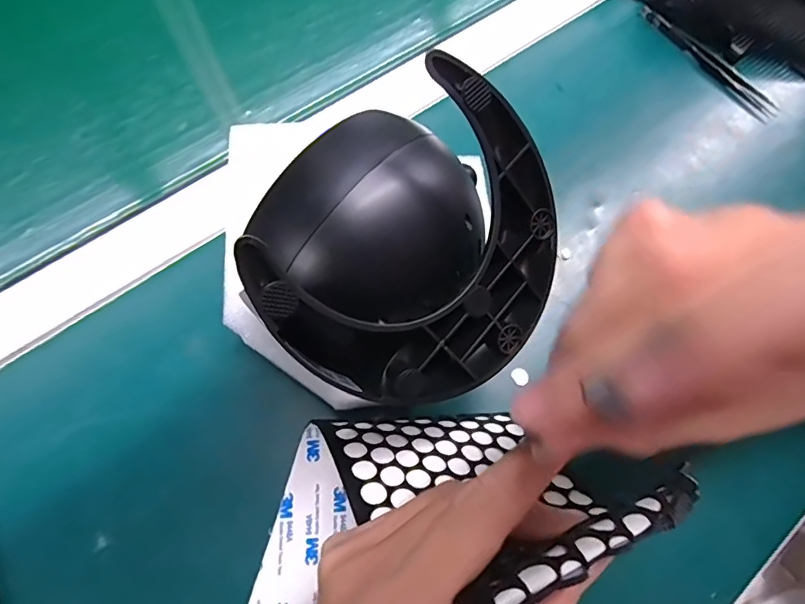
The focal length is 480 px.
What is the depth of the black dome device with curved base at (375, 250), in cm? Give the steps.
Endpoints: (267, 358), (538, 148)
Actual span ~ 14.3 cm
Span in pixels = sqrt((538 - 267)**2 + (358 - 148)**2) = 343 px
Distance from the camera = focal length * actual span / span in pixels = 480 * 14.3 / 343 = 20.0 cm
